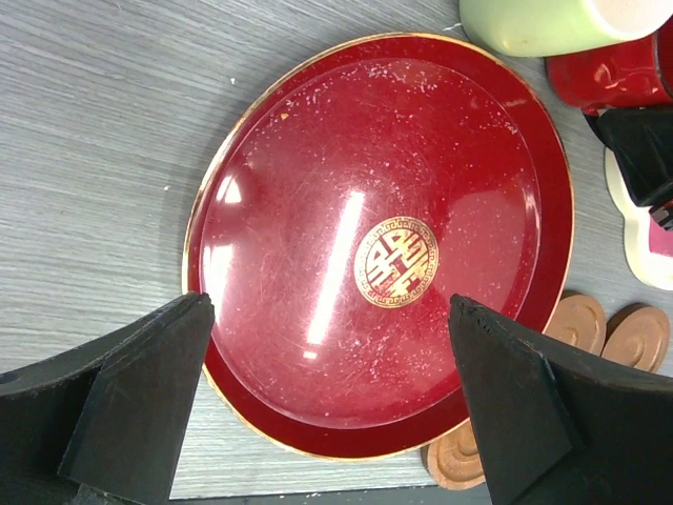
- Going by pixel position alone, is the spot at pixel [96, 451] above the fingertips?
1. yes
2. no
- 2. no
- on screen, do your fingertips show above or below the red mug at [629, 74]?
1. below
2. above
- 1. below
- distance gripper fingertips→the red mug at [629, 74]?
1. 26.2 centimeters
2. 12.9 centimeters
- 1. 26.2 centimeters
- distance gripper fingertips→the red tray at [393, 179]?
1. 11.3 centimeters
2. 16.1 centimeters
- 2. 16.1 centimeters
